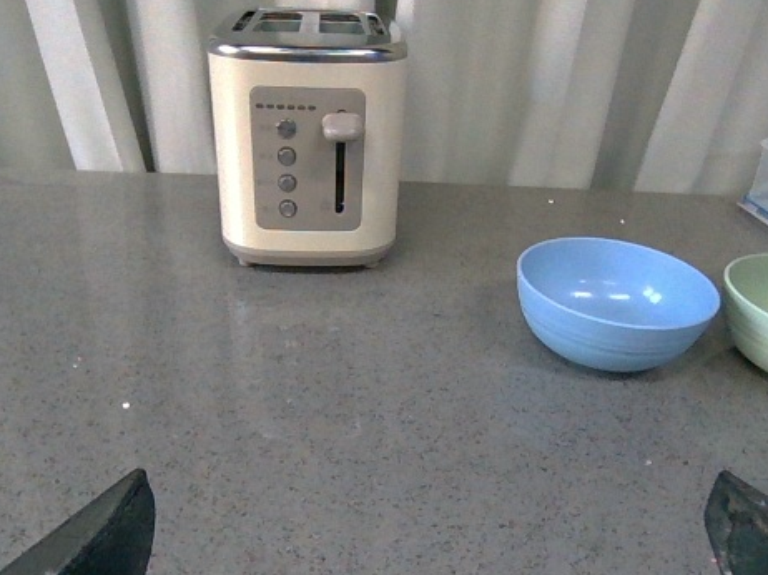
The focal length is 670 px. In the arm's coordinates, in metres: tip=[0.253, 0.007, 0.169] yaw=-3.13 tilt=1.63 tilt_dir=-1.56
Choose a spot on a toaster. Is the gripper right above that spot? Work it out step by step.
Toaster: at (308, 83)
Going straight down, the gripper lands: below the picture
Offset right in the picture ≈ -0.045 m
Offset up in the picture ≈ 0.437 m
Picture right, in the arm's axes = (cos(yaw), sin(yaw)) = (cos(-3.13), sin(-3.13)) = (-1.000, -0.012)
Picture up, in the arm's axes = (-sin(yaw), cos(yaw)) = (0.012, -1.000)
Move = offset right × picture right + offset up × picture up = -0.045 × (-1.000, -0.012) + 0.437 × (0.012, -1.000) = (0.050, -0.436) m
Goal = tip + move = (0.253, 0.007) + (0.050, -0.436) = (0.303, -0.429) m
Distance to move = √(0.050² + (-0.436)²) = 0.439 m
Lined up (within 0.02 m)? 0.439 ≥ 0.02, so no
